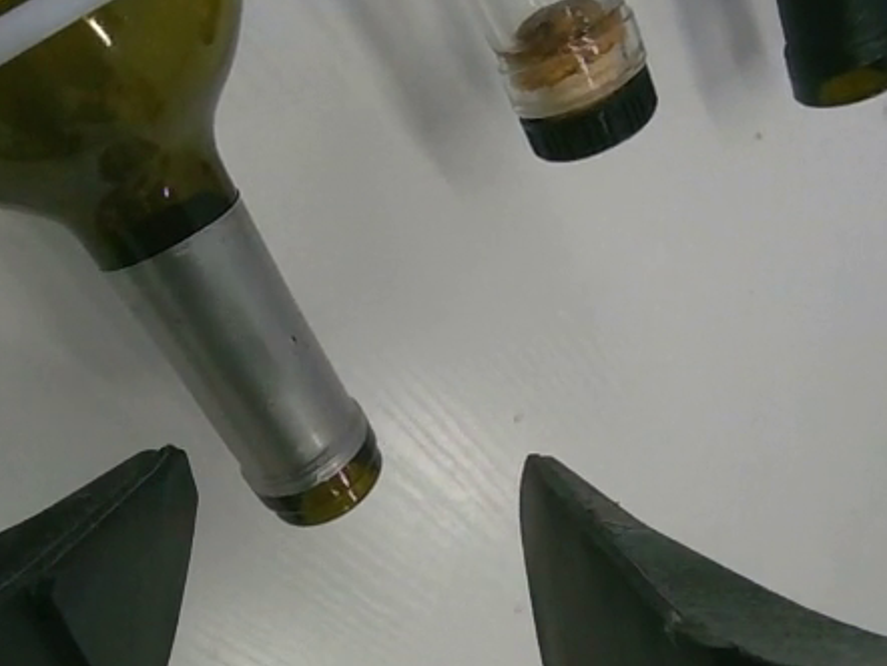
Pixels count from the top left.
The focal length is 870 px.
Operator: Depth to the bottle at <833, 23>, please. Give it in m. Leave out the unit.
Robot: 0.224
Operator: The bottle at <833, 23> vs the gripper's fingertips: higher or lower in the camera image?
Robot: higher
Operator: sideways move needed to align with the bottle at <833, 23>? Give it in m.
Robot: 0.121 right
